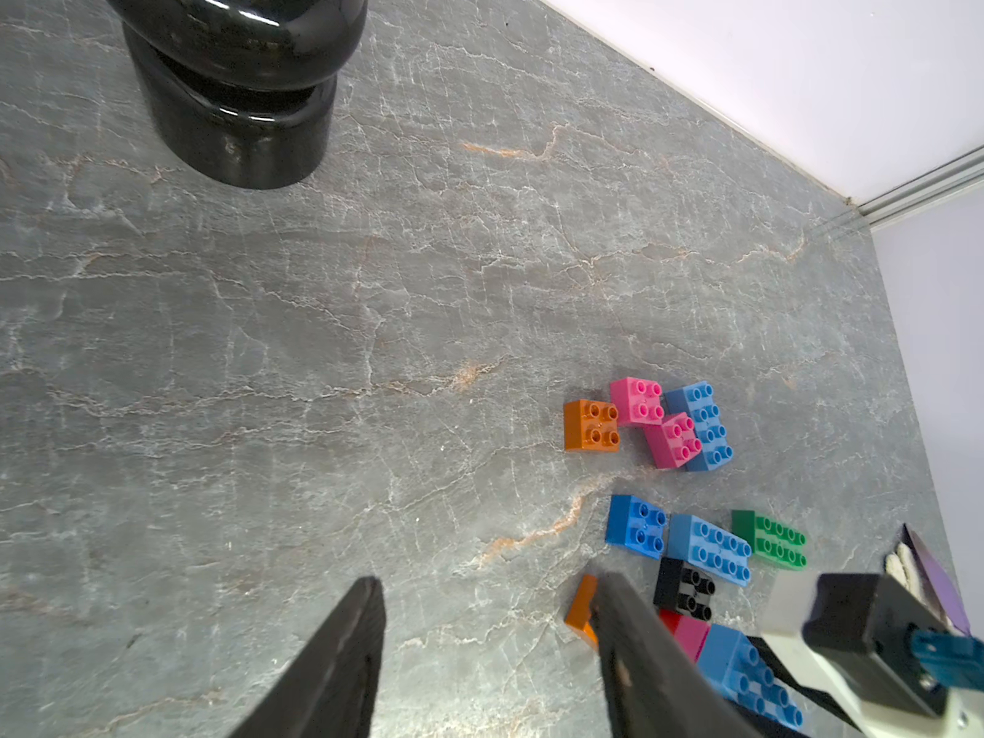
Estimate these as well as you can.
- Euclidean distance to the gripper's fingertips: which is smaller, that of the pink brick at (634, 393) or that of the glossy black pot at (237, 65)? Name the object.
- the glossy black pot
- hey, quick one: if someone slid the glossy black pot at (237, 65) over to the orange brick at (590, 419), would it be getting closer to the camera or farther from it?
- farther
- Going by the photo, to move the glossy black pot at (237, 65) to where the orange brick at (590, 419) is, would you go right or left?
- right
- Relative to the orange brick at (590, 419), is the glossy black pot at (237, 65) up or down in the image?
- up
